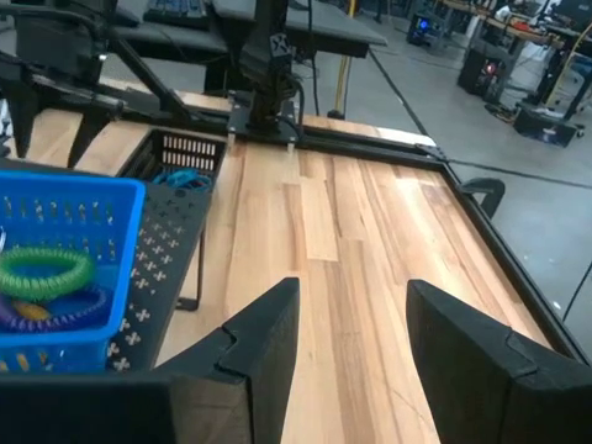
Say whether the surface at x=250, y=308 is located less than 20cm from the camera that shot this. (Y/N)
Y
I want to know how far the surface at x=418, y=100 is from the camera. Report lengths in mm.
Roughly 4248mm
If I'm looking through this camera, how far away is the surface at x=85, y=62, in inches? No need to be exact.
Roughly 15in
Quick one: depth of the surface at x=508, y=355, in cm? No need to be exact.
Roughly 6cm
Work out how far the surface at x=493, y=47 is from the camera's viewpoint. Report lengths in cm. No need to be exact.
Roughly 452cm
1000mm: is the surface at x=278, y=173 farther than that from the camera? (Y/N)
N
